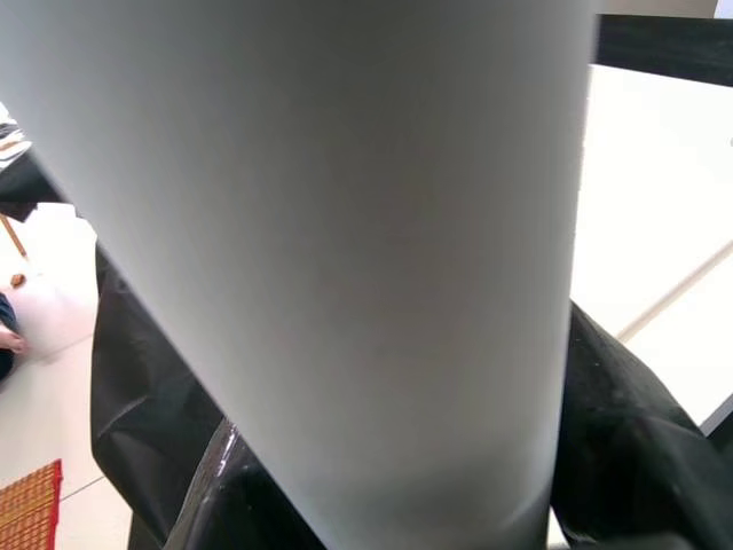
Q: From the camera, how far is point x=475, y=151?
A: Roughly 1.7 in
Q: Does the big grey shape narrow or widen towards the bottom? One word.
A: Narrows
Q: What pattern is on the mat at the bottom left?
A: It has a woven, grid-like pattern.
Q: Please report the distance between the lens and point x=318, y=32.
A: Roughly 1.4 in
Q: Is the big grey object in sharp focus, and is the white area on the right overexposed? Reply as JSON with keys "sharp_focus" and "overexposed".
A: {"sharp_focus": false, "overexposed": true}
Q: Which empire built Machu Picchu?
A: The Inca Empire
